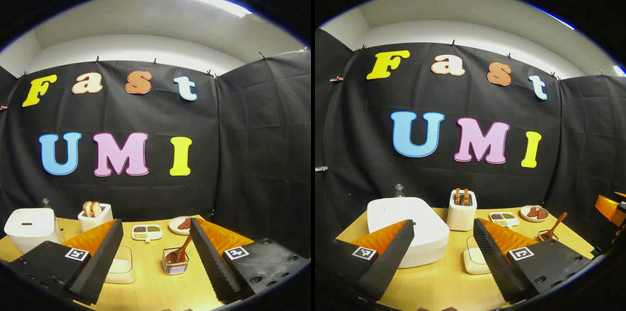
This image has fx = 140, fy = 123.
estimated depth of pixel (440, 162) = 81 cm
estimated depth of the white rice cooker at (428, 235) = 30 cm
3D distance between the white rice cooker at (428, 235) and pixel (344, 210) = 84 cm
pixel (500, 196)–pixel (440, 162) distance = 48 cm
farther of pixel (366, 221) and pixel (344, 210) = pixel (344, 210)
